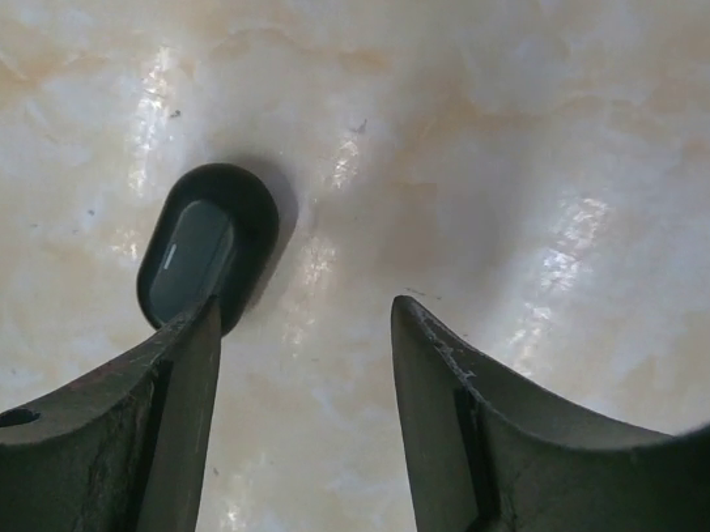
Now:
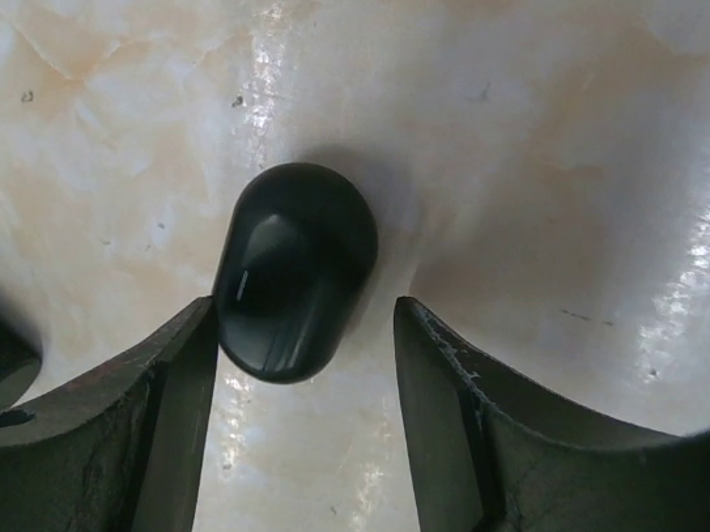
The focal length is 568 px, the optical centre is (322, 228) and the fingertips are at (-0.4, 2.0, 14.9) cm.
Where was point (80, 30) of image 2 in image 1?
[42, 40]
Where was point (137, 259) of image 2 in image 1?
[62, 241]
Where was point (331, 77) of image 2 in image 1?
[253, 103]
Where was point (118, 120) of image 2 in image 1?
[65, 119]
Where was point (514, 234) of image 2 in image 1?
[377, 229]
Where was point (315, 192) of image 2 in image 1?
[237, 186]
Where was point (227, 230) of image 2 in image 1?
[158, 217]
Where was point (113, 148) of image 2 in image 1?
[55, 142]
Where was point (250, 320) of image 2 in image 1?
[172, 296]
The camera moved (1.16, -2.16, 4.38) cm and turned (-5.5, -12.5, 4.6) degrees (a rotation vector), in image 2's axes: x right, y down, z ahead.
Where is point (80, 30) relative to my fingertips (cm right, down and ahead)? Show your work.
Match in image 1: (42, 40)
Lens distortion: small
With the camera's turn undone = (42, 40) rotated by (5.5, 12.5, -4.6) degrees = (161, 13)
Parallax in x = 161 − 80 = 81 px
Pixels from centre = 161 − 322 = -161 px
Depth = (focal length × move right − pixels from centre × move ahead) ÷ parallax = (568 × 1.16 − (-161) × 4.38) ÷ 81 = (658.88 − (-705.18)) ÷ 81 = 1364.06 ÷ 81 = 16.8 cm
Right of the camera = (x − centre x) × depth ÷ focal length = (80 − 322) × 16.8 ÷ 568 = -7.2 cm
Down from the camera = (y − centre y) × depth ÷ focal length = (30 − 228) × 16.8 ÷ 568 = -5.9 cm
Offset = (right, down, depth) − fingertips = (-7.2, -5.9, 16.8) − (-0.4, 2.0, 14.9) = (-6.8, -7.9, 1.9) cm
Between the fingers? no
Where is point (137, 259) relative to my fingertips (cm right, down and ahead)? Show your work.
Match in image 1: (62, 241)
Lens distortion: small
With the camera's turn undone = (62, 241) rotated by (5.5, 12.5, -4.6) degrees = (200, 202)
Parallax in x = 200 − 137 = 63 px
Pixels from centre = 200 − 322 = -122 px
Depth = (focal length × move right − pixels from centre × move ahead) ÷ parallax = (568 × 1.16 − (-122) × 4.38) ÷ 63 = (658.88 − (-534.36)) ÷ 63 = 1193.24 ÷ 63 = 18.9 cm
Right of the camera = (x − centre x) × depth ÷ focal length = (137 − 322) × 18.9 ÷ 568 = -6.2 cm
Down from the camera = (y − centre y) × depth ÷ focal length = (259 − 228) × 18.9 ÷ 568 = 1.0 cm
Offset = (right, down, depth) − fingertips = (-6.2, 1.0, 18.9) − (-0.4, 2.0, 14.9) = (-5.8, -1.0, 4.0) cm
Between the fingers? no
